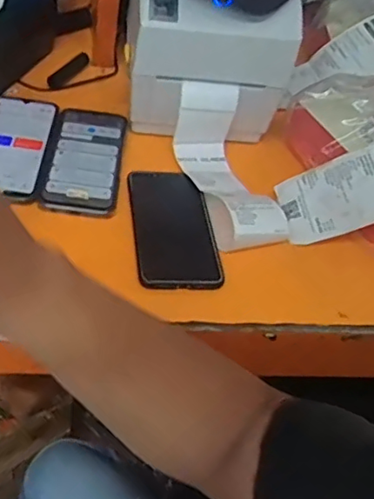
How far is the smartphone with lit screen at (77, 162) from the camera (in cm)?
63.8
